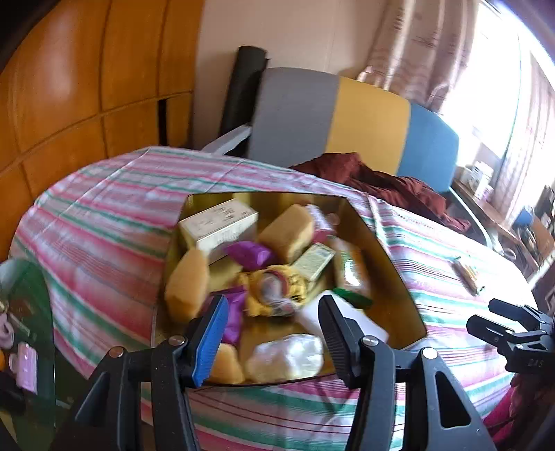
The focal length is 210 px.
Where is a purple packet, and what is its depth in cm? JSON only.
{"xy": [253, 256], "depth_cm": 25.0}
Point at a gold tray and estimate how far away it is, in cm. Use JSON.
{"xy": [394, 312], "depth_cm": 23.4}
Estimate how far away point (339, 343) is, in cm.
7.7
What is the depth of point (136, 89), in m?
0.618
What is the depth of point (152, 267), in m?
0.262
